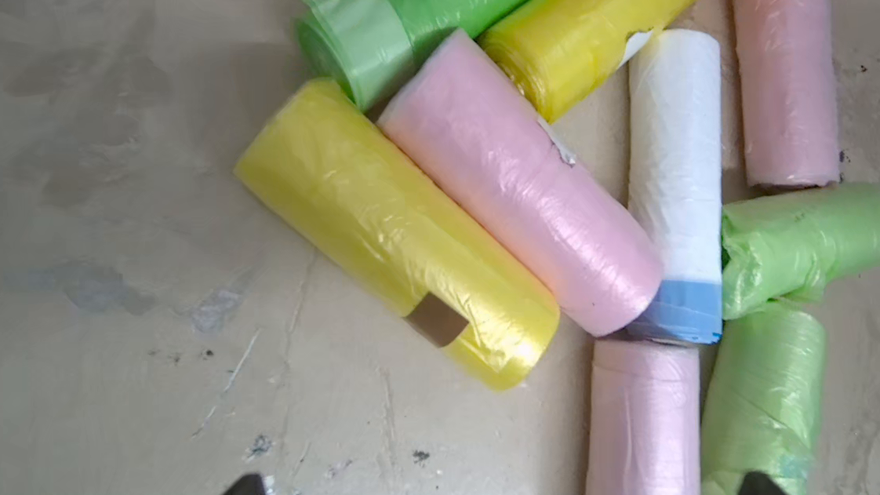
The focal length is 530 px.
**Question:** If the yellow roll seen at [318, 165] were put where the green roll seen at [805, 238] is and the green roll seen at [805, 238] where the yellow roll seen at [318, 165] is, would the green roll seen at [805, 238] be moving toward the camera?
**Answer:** yes

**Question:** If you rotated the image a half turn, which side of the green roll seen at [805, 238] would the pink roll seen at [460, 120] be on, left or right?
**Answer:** right

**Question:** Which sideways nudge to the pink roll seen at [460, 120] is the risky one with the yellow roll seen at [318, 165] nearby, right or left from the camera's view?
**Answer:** left

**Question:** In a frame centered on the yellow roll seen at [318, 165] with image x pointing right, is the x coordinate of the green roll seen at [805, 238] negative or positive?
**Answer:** positive

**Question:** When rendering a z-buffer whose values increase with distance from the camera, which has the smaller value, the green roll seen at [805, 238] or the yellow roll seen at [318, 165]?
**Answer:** the yellow roll

